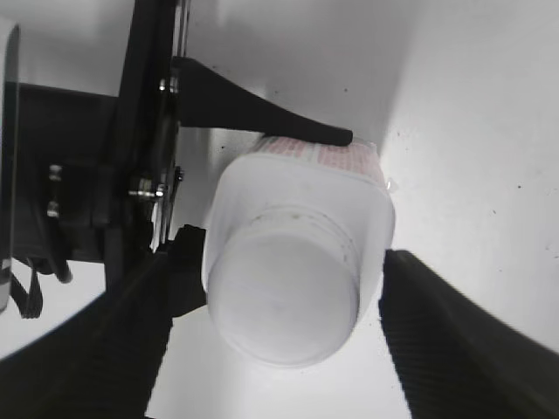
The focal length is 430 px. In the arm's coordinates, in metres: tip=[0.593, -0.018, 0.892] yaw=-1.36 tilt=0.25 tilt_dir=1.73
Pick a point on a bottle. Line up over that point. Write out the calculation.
Bottle: at (301, 223)
Where the gripper would land: (277, 283)
Error right in the picture ~ 0.006 m
Error up in the picture ~ 0.019 m
Picture right, in the arm's axes = (cos(yaw), sin(yaw)) = (cos(-1.36), sin(-1.36)) = (0.209, -0.978)
Picture up, in the arm's axes = (-sin(yaw), cos(yaw)) = (0.978, 0.209)
Move = error right * picture right + error up * picture up = 0.006 * (0.209, -0.978) + 0.019 * (0.978, 0.209) = (0.020, -0.002) m
New position = tip + move = (0.593, -0.018) + (0.020, -0.002) = (0.613, -0.020) m
Distance to move = sqrt(0.020**2 + (-0.002)**2) = 0.02010 m
Lined up already (within 0.02 m)? 0.02010 >= 0.02, so no
